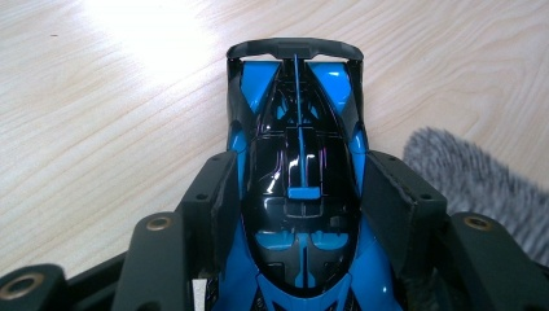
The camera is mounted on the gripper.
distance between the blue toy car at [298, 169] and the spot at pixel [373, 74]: 12.2 centimeters
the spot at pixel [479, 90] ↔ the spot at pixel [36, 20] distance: 31.0 centimeters
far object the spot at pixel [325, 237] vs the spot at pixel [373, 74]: the spot at pixel [373, 74]
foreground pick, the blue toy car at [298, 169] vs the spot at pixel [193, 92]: the blue toy car at [298, 169]
